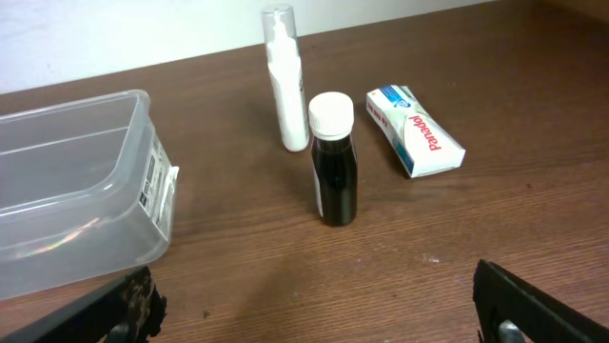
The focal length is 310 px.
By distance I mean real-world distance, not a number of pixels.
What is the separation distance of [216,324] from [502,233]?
0.233 m

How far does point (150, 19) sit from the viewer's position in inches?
20.43

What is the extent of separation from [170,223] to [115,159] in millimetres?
98

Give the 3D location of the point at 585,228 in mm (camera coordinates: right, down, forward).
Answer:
(225, 46, 242)

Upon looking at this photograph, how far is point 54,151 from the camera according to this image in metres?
0.296

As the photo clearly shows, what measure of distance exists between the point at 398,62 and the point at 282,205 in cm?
30.9

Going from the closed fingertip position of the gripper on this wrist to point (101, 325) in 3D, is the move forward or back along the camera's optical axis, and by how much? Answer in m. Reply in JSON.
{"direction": "back", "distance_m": 0.028}

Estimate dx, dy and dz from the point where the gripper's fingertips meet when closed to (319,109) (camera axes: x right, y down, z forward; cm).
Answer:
(1.2, -7.6, 11.1)

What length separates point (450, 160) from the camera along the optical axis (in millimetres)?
285

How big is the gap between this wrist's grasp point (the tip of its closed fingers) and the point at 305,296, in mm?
147

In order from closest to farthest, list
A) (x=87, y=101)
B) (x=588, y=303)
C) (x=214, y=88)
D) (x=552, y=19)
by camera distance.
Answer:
(x=588, y=303)
(x=87, y=101)
(x=214, y=88)
(x=552, y=19)

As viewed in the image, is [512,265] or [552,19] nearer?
[512,265]

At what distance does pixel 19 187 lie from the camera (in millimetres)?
315

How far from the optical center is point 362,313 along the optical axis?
0.216 m

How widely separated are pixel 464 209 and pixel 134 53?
0.577m

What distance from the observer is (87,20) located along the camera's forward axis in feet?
1.648

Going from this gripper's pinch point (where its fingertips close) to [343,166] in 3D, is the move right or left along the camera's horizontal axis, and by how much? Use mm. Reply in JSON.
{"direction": "right", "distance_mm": 31}

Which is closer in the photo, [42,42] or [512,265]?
[512,265]

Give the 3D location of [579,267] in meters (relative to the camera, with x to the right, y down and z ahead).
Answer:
(0.201, 0.070, 0.221)

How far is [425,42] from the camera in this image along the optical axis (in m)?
0.502

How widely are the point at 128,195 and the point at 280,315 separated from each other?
13.5 centimetres

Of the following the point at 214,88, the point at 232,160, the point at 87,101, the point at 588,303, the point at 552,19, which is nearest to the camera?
the point at 588,303

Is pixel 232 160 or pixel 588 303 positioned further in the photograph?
pixel 232 160

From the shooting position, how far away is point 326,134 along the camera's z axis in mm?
207

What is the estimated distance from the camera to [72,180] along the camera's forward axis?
0.324 meters

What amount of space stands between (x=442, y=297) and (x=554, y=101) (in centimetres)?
29.6

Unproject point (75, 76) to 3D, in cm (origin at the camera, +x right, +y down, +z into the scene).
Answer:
(-41.1, -17.1, 55.5)
